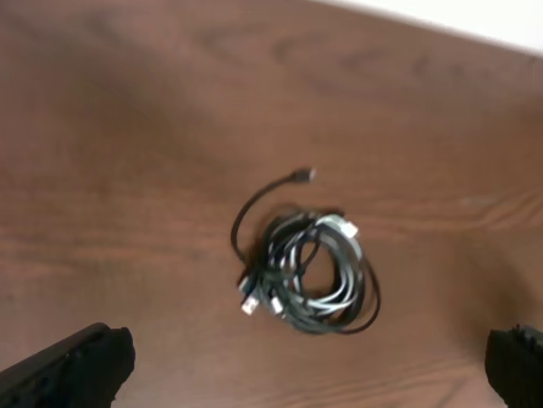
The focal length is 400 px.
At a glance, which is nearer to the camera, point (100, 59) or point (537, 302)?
point (100, 59)

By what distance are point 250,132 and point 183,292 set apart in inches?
7.33

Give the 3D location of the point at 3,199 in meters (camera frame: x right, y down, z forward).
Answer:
(-0.216, -0.003, 0.342)

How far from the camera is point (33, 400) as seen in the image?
6.8 cm

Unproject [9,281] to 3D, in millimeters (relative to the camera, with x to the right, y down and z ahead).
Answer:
(-202, 60, 327)

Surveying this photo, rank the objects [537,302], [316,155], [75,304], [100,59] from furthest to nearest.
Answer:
[537,302]
[316,155]
[100,59]
[75,304]

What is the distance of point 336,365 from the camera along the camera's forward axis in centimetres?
40.6

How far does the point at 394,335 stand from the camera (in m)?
0.442

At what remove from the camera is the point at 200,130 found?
425 millimetres

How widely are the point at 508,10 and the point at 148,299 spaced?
2.282ft

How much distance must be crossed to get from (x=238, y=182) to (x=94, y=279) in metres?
0.162

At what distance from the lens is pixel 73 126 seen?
0.379 metres

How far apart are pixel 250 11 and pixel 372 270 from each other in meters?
0.349

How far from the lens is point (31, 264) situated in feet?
1.102

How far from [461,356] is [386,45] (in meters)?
0.444

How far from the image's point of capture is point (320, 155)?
1.554ft

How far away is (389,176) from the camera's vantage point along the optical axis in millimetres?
506

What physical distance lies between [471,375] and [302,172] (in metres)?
0.328

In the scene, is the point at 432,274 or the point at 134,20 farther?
the point at 432,274

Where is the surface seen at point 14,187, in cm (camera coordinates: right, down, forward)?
(-21.1, -1.3, 34.7)

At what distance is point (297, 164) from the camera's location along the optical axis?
45.8 cm

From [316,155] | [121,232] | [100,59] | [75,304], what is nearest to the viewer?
[75,304]

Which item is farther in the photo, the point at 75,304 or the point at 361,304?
the point at 361,304
